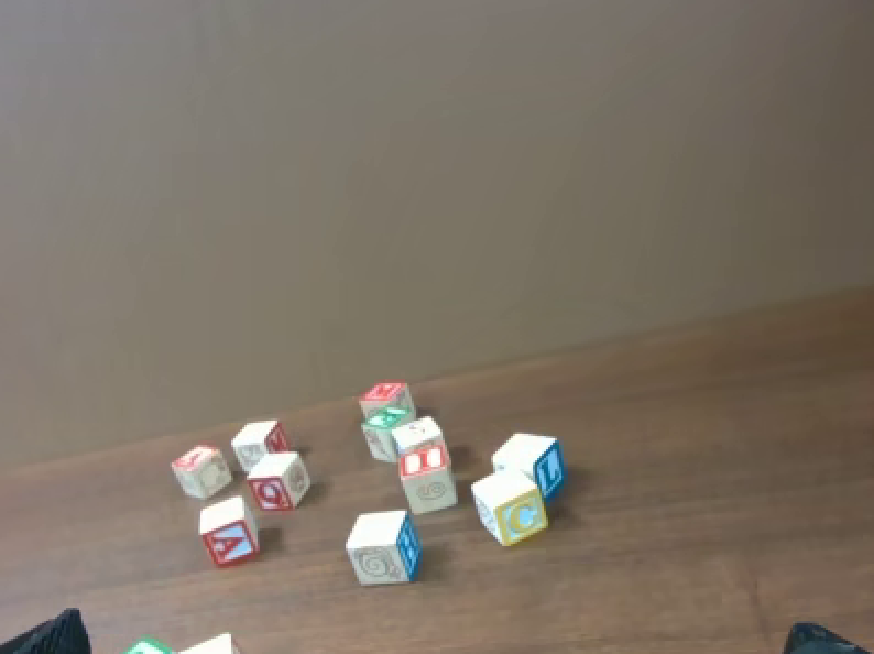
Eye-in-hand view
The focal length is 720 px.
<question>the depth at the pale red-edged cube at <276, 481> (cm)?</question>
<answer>50 cm</answer>
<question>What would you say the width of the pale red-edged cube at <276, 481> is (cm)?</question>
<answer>4 cm</answer>
